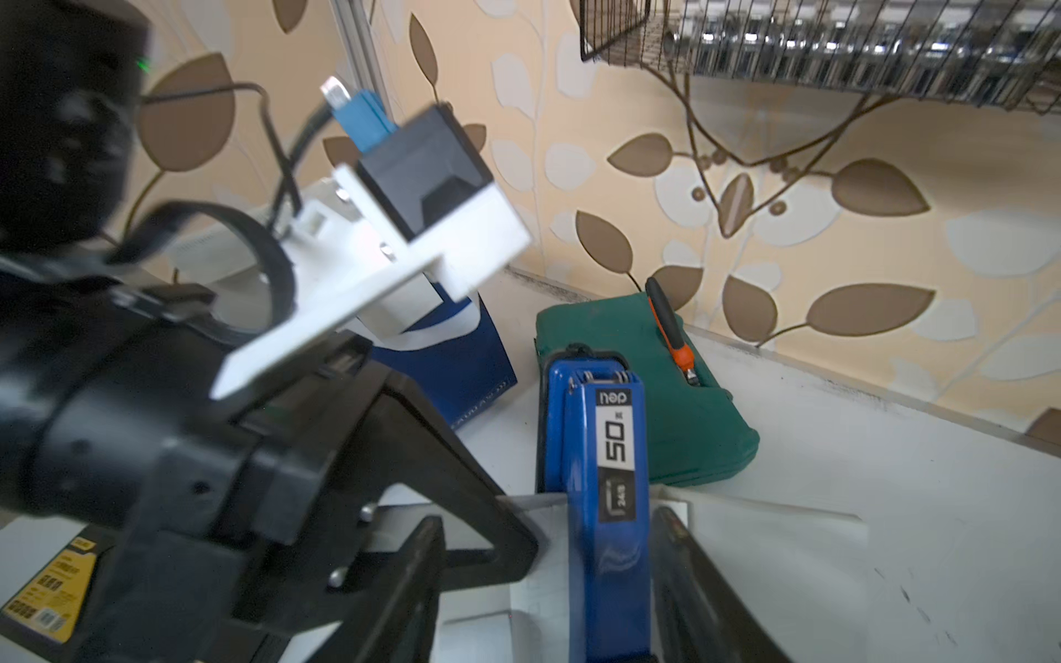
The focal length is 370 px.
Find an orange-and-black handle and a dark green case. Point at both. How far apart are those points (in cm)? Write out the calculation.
Orange-and-black handle: at (683, 355), depth ≈ 42.4 cm
Dark green case: at (702, 438), depth ≈ 36.1 cm
Gap across the image ≈ 7.1 cm
Depth gap = 42.4 - 36.1 = 6.3 cm
Total distance = sqrt(gap across the image^2 + depth gap^2) = sqrt(7.1^2 + 6.3^2) = 9.5 cm
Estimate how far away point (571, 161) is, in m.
0.526
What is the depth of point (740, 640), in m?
0.061
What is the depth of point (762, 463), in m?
0.395
